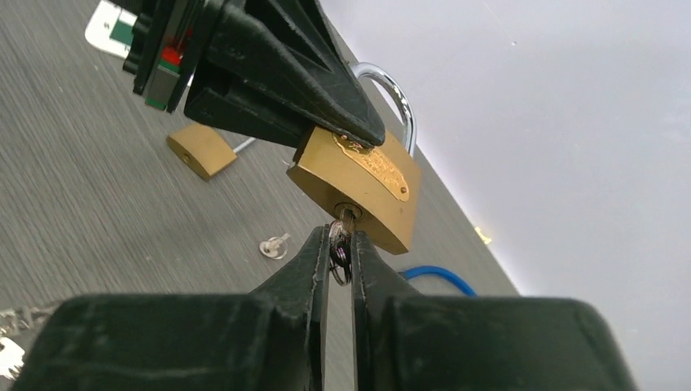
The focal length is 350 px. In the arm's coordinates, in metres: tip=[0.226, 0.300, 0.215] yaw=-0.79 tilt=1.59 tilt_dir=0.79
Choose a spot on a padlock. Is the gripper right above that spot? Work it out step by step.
Padlock: at (361, 179)
Going straight down, the gripper lands at: (197, 356)
Offset right in the image ~ -0.002 m
Offset up in the image ~ 0.018 m
Image right, in the arm's axes = (cos(yaw), sin(yaw)) = (cos(-0.79), sin(-0.79)) = (0.704, -0.710)
Image up, in the arm's axes = (-sin(yaw), cos(yaw)) = (0.710, 0.704)
Move = offset right * image right + offset up * image up = -0.002 * (0.704, -0.710) + 0.018 * (0.710, 0.704) = (0.011, 0.014) m
Goal = tip + move = (0.226, 0.300) + (0.011, 0.014) = (0.237, 0.314) m
Length of the move = sqrt(0.011**2 + 0.014**2) = 0.018 m
Lined up (within 0.02 m)? 0.018 < 0.02, so yes
